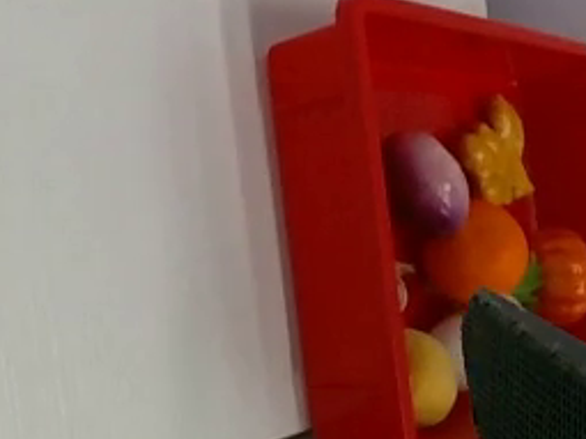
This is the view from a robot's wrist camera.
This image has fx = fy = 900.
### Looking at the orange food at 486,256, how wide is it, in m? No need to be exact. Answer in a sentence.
In reality, the orange food at 486,256 is 0.07 meters wide.

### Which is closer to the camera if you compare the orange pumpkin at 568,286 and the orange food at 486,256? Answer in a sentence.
Comparing the orange pumpkin at 568,286 with the orange food at 486,256, the nearer to the camera is the orange food.

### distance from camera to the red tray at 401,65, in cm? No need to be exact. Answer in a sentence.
The distance from the camera to the red tray at 401,65 is 68 centimeters.

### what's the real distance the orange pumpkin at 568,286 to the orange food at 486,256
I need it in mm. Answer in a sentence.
As the crow flies, the orange pumpkin at 568,286 to the orange food at 486,256 is 174 millimeters.

